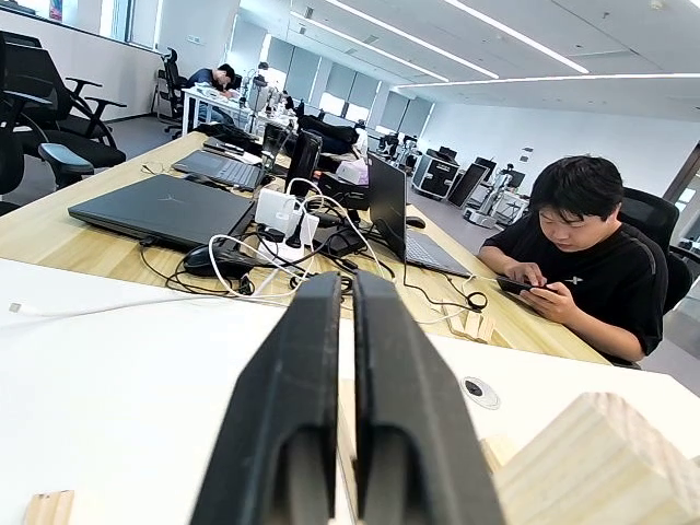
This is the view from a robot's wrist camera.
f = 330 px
Question: how far is it pixel (x=520, y=382) to the laptop at (x=164, y=208)
Measure in mm.
Answer: 714 millimetres

Question: Depth reading at pixel (x=146, y=469)? Measure in mm.
Answer: Around 254 millimetres.

Question: Going by depth from the camera, is the laptop at (x=164, y=208) the nearer one relative to pixel (x=520, y=382)?
Answer: no

Question: Less than 1300 millimetres between the lens and pixel (x=473, y=357)?
Answer: yes

Question: Tell me the distance from the viewpoint to pixel (x=509, y=278). Measure in mm.
Answer: Around 1013 millimetres.

